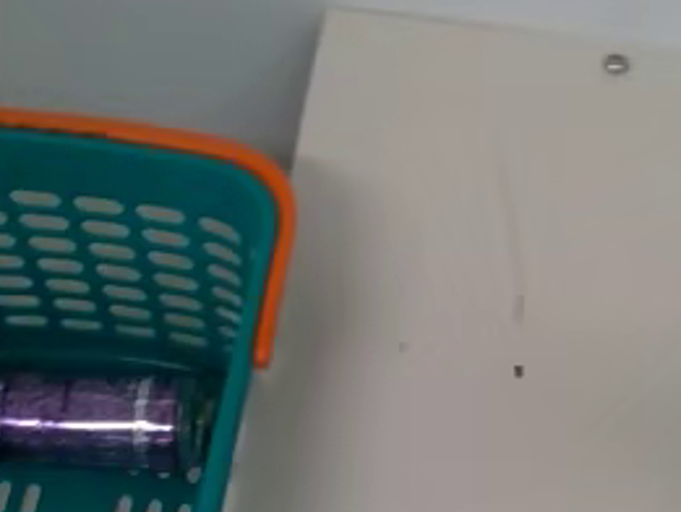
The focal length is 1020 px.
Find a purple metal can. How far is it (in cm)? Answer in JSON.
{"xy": [142, 421], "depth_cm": 56.5}
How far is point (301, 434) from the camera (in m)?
0.474
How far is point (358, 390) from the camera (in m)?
0.485
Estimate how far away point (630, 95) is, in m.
0.568
